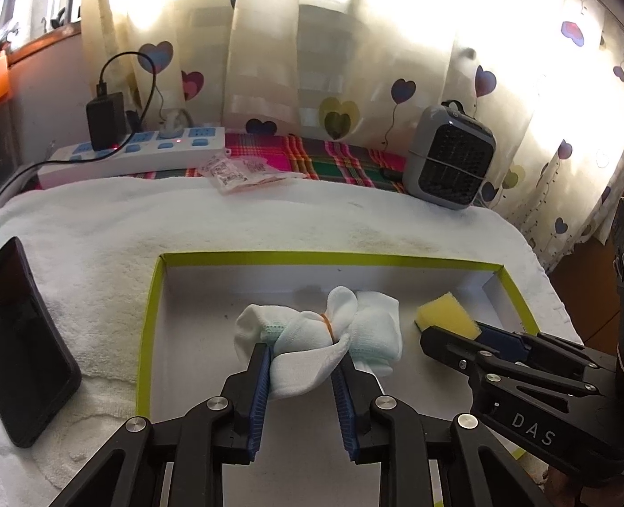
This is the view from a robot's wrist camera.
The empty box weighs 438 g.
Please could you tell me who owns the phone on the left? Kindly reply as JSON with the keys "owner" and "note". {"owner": null, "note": "The photo does not show who owns the phone, so I can't tell."}
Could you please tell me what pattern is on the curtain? The curtain has a pattern of heart-shaped balloons in several colours.
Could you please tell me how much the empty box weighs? It weighs 438 g.
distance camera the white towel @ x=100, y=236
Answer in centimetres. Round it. 17 cm
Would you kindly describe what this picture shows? Black gripper jaws hold a bundled white cloth over a shallow green-rimmed box that also contains a yellow sponge, with a phone, a power strip and a curtain around it.
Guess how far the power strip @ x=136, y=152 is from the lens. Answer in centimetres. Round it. 25 cm
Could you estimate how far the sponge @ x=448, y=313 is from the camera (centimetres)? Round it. 16 cm
